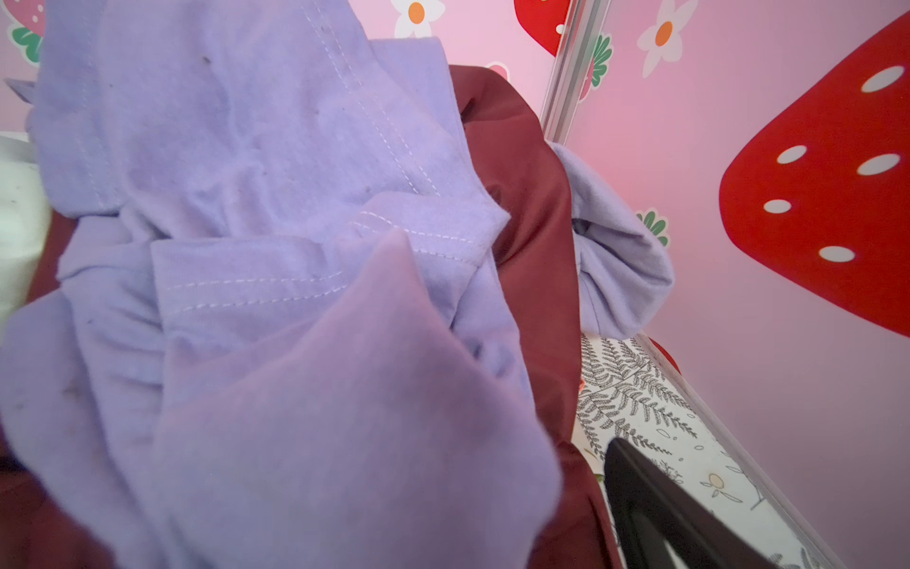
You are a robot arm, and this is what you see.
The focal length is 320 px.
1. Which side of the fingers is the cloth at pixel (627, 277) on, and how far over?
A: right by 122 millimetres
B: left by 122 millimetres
A
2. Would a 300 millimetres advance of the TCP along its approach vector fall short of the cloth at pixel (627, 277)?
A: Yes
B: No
B
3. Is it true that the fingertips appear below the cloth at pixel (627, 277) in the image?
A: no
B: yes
B
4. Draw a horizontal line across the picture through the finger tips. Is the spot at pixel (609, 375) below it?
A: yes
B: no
B
